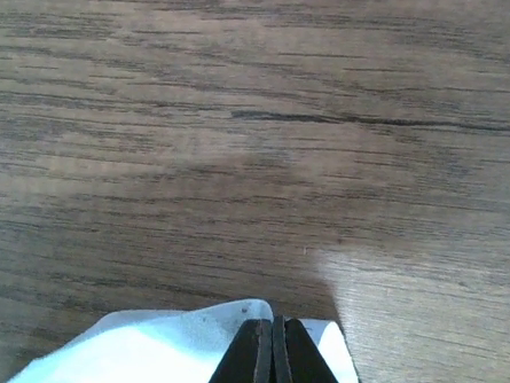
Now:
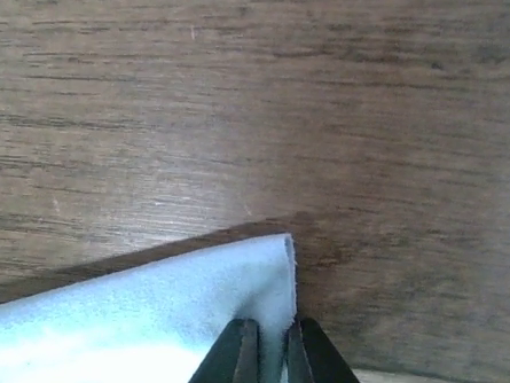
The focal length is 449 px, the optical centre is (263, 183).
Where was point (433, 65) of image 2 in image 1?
[460, 284]
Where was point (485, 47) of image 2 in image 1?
[493, 276]
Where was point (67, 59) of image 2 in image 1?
[216, 256]
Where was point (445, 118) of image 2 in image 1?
[467, 315]
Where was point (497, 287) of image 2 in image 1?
out of view
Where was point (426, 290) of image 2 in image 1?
out of view
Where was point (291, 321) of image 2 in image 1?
on the gripper
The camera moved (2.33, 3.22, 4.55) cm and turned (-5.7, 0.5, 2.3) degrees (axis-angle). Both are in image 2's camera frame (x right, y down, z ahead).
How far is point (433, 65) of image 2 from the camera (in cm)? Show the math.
Same point in image 1: (460, 284)
Lens distortion: small
Corrected for the turn = (460, 284) rotated by (5.7, -0.5, -2.3) degrees = (455, 230)
Parallax in y = 230 − 65 = 165 px
Pixels from centre = 230 − 183 = 47 px
Depth = (focal length × move down − pixels from centre × move ahead) ÷ parallax = (449 × 3.22 − 47 × 4.55) ÷ 165 = (1445.78 − 213.85) ÷ 165 = 1231.93 ÷ 165 = 7.5 cm
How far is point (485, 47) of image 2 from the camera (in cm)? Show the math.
Same point in image 1: (493, 276)
Lens distortion: small
Corrected for the turn = (493, 276) rotated by (5.7, -0.5, -2.3) degrees = (487, 221)
Parallax in y = 221 − 47 = 174 px
Pixels from centre = 221 − 183 = 38 px
Depth = (focal length × move down − pixels from centre × move ahead) ÷ parallax = (449 × 3.22 − 38 × 4.55) ÷ 174 = (1445.78 − 172.9) ÷ 174 = 1272.88 ÷ 174 = 7.3 cm
